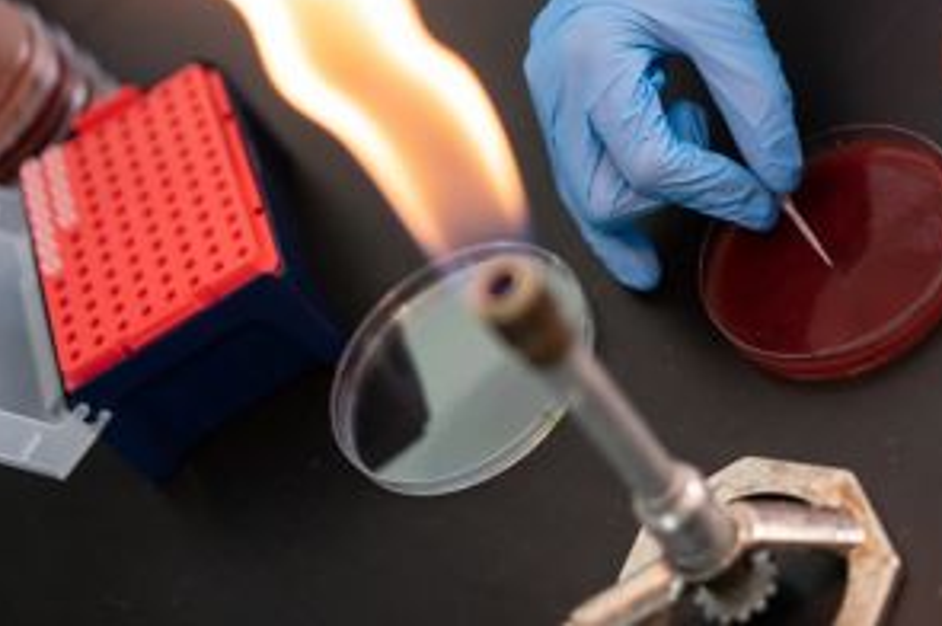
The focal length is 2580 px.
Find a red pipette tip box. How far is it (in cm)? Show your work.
Pixel: (167, 266)
Endpoints: (135, 91), (196, 435)
Span in pixels = √((196 − 135)² + (435 − 91)²) = 349 px
Actual span ≈ 12.1 cm
Depth = focal length × actual span / span in pixels = 2580 × 12.1 / 349 = 89.4 cm
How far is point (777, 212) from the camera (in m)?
0.853
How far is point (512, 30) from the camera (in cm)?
97.0
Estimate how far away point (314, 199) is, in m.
0.953
